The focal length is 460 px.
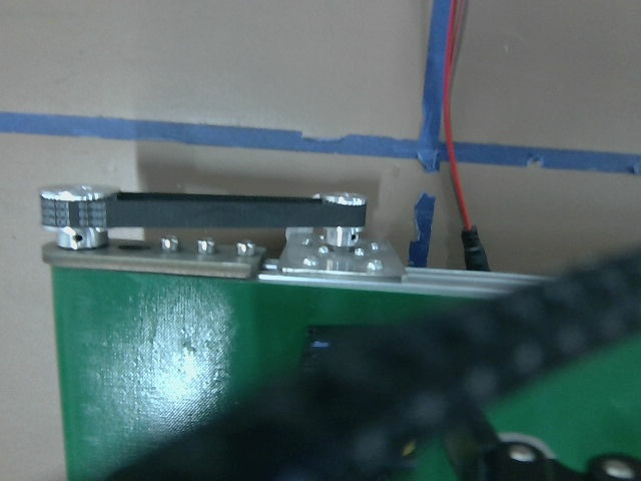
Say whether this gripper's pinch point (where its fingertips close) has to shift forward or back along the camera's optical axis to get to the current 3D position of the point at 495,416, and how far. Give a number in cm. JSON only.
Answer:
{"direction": "forward", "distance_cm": 2.0}

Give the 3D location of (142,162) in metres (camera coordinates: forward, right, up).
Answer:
(0.232, -0.090, 0.040)

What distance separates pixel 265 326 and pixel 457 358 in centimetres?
7.0

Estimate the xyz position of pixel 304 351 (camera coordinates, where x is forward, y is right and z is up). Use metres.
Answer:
(0.175, -0.007, -0.041)

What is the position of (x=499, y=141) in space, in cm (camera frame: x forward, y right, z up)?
(22.9, 8.7, 5.0)

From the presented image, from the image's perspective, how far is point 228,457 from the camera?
11.5 centimetres

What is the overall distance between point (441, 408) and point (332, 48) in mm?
165

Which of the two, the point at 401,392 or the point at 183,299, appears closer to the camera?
the point at 401,392

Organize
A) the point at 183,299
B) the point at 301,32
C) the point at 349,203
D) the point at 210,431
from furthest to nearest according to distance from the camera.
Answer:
1. the point at 301,32
2. the point at 349,203
3. the point at 183,299
4. the point at 210,431

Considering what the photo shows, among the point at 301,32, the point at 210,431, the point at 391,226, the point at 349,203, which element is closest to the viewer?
the point at 210,431

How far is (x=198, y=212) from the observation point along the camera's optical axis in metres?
0.18

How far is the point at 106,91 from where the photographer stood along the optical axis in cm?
22.4

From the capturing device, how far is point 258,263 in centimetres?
17.5

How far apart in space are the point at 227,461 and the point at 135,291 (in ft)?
0.27

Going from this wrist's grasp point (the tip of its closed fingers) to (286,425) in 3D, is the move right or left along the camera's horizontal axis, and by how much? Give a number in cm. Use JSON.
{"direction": "left", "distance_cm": 2.3}

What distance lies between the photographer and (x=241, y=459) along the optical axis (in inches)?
4.58

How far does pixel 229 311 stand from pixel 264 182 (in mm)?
82

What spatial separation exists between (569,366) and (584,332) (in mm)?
13

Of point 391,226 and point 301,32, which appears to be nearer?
point 301,32

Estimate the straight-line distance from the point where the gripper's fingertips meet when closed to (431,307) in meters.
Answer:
0.04

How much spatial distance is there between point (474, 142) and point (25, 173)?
0.737 ft

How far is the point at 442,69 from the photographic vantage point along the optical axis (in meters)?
0.22

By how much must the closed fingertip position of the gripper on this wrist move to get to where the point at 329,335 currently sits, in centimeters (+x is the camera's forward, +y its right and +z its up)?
(1.3, -1.0, 2.3)

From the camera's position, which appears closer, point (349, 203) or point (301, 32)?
point (349, 203)

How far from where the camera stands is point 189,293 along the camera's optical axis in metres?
0.17

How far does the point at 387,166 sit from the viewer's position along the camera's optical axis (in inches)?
9.11

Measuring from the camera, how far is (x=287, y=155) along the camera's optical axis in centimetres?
23.0
